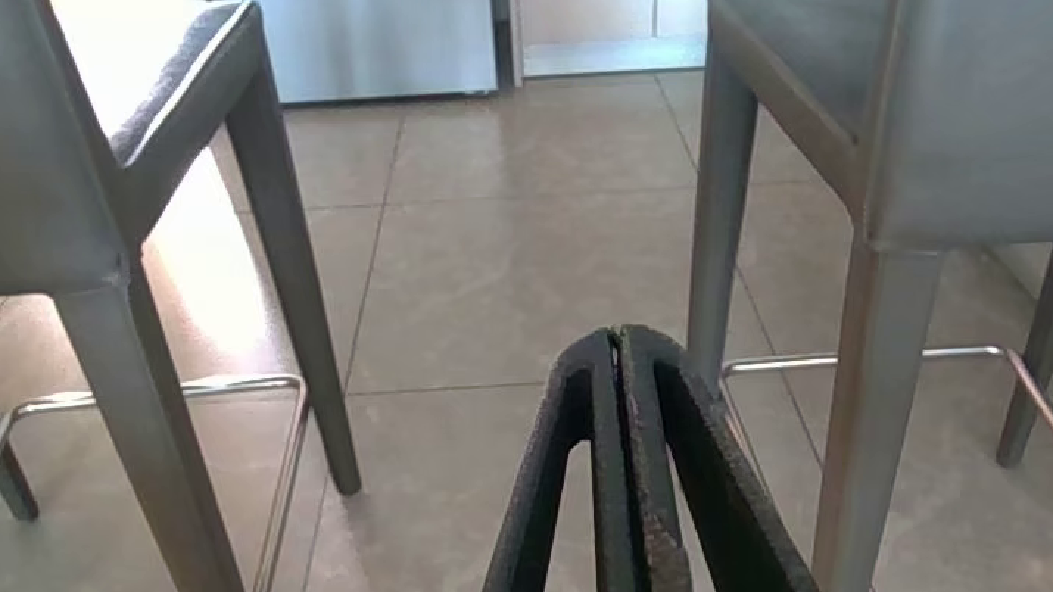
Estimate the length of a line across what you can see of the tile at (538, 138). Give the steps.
Actual span ≈ 56.7 cm
Edges: (399, 146), (677, 131)
Span in pixels = sqrt((677 - 399)^2 + (146 - 131)^2) = 278 px
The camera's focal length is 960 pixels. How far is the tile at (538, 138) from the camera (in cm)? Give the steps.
Distance from the camera = focal length * actual span / span in pixels = 960 * 56.7 / 278 = 195.8 cm
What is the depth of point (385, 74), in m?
2.11
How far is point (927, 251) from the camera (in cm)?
49.2
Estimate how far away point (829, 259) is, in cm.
154.3
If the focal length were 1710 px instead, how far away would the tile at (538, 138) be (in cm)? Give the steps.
Distance from the camera = focal length * actual span / span in pixels = 1710 * 56.7 / 278 = 348.8 cm
